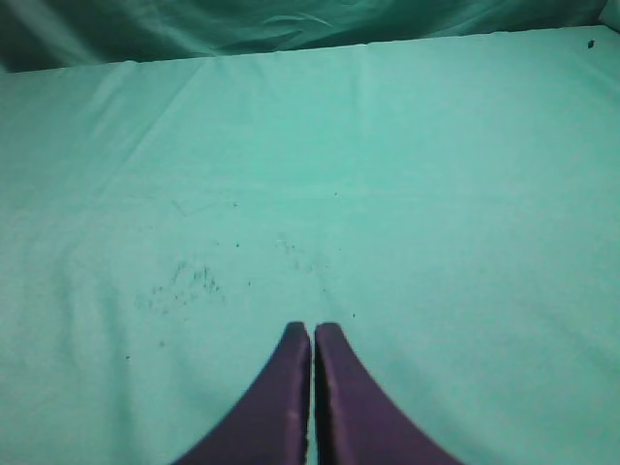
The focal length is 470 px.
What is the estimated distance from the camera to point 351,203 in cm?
37.7

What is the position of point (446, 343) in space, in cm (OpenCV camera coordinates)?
(7.4, 7.1, 26.5)

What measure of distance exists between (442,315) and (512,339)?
0.039m

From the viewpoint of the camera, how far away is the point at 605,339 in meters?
0.254

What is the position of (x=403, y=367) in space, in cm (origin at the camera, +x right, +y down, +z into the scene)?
(4.9, 8.2, 25.6)

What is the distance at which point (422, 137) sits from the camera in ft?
1.449

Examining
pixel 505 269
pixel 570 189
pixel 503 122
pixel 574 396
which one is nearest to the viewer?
pixel 574 396

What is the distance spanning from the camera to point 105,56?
0.763m

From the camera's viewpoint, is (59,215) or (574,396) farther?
(59,215)

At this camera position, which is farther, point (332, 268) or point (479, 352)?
point (332, 268)

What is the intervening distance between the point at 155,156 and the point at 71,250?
0.456 feet

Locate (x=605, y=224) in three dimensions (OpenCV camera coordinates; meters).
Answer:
(0.197, 0.006, 0.322)

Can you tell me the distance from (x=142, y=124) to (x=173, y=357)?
34.0 centimetres

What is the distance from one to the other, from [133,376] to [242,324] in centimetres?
6.8

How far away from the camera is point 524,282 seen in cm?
29.2

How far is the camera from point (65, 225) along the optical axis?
1.333 ft

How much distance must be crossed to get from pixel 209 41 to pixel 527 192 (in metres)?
0.544

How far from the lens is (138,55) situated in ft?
2.476

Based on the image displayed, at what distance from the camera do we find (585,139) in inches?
15.92

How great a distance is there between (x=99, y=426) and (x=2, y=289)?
16.2cm

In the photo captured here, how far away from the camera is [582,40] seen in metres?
0.567

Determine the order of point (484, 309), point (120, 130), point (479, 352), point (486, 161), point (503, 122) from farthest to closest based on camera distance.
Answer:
point (120, 130) → point (503, 122) → point (486, 161) → point (484, 309) → point (479, 352)

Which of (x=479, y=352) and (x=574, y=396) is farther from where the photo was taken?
(x=479, y=352)
